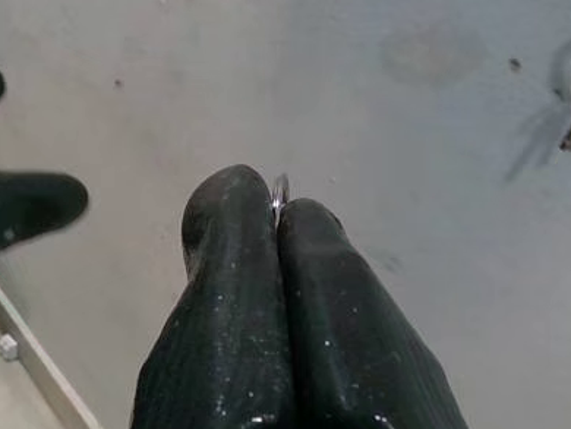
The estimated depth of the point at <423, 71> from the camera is 45.1 centimeters.
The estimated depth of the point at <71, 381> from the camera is 99.1 centimeters.
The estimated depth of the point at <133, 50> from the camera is 68.7 centimeters.
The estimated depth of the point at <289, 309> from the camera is 7.0 centimeters.
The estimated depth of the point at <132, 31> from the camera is 68.1 centimeters.
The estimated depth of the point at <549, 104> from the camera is 39.5 centimeters.
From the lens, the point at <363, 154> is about 50.2 centimeters away.
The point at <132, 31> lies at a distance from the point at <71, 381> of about 61.4 centimeters.
